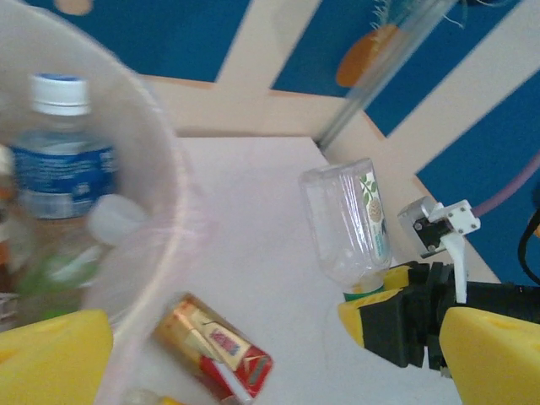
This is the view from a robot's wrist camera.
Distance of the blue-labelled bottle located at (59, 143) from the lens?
215 mm.

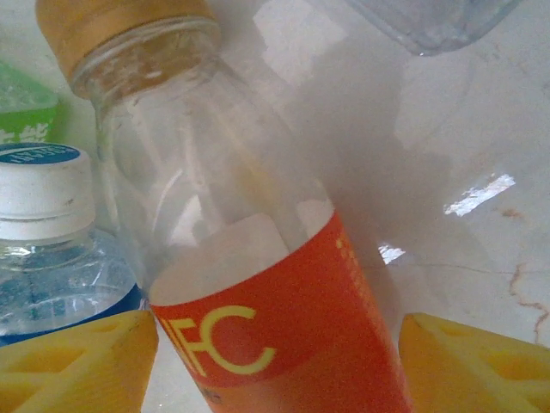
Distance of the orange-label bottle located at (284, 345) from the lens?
69 mm.

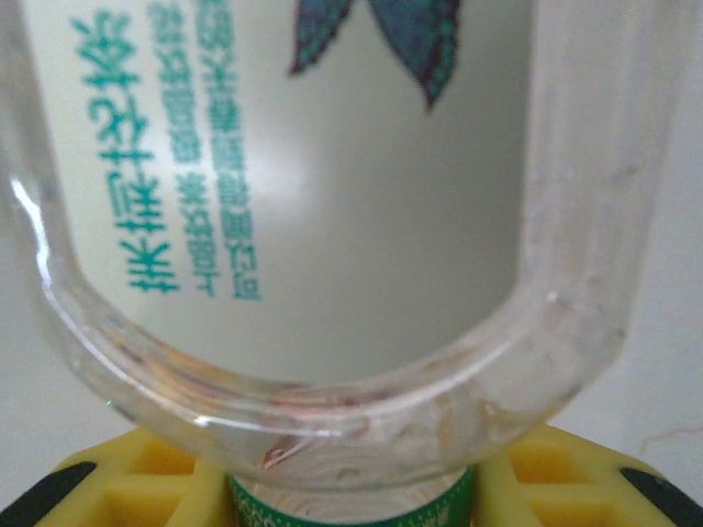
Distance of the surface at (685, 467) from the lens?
243 mm.

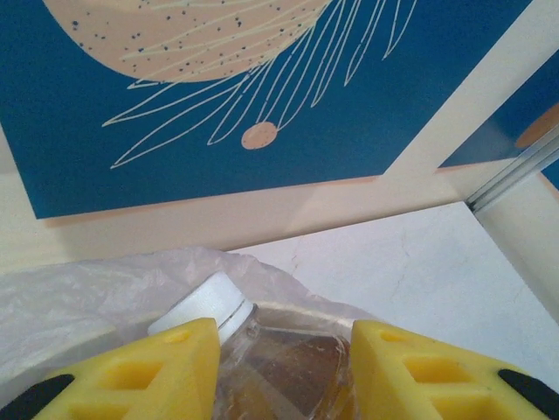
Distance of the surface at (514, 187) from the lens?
721 mm.

